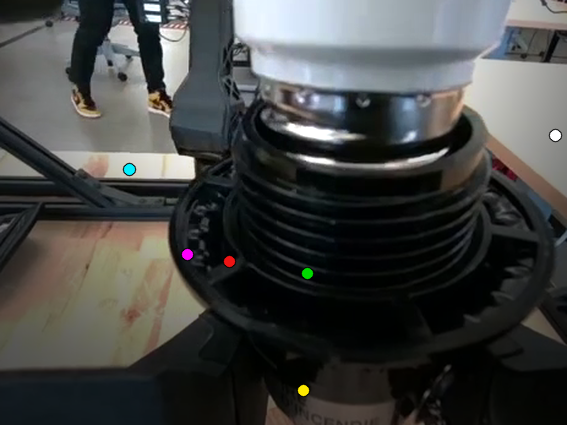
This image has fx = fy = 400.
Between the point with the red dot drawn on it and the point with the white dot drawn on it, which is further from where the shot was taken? point with the white dot drawn on it
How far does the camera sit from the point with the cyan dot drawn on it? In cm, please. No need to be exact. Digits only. 58
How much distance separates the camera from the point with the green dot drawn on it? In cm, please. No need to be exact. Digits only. 7
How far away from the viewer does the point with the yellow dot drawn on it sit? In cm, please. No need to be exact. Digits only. 7
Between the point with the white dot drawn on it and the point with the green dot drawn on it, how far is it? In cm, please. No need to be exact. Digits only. 74
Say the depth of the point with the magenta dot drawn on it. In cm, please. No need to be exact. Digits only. 7
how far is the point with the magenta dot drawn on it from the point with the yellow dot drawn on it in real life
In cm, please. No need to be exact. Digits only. 3
